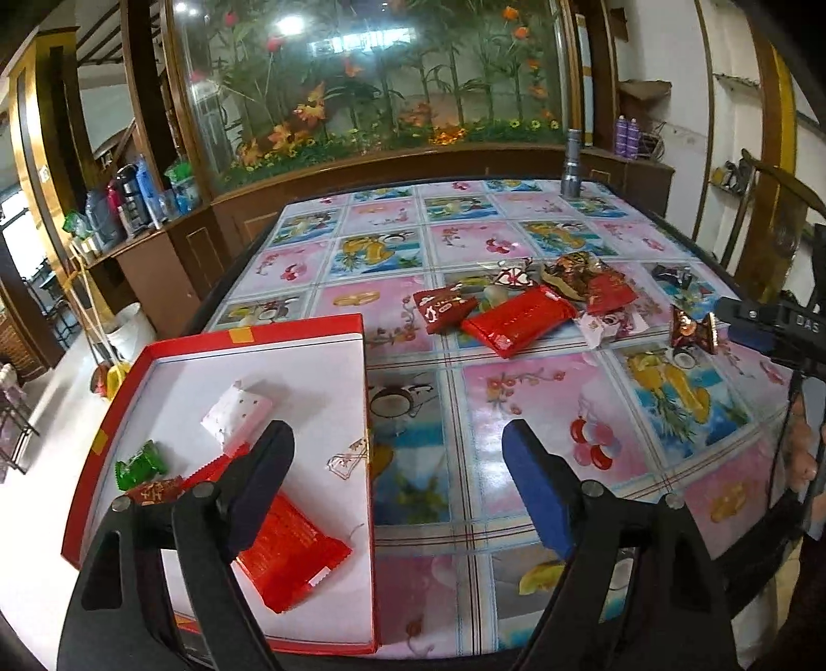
Ignore everything else; how wide is the small red packet @ column 443, row 308 (millimetres)? -> 50 millimeters.
Guess how far the small red packet @ column 443, row 308 is from the lens. Answer in millimetres. -> 288 millimeters.
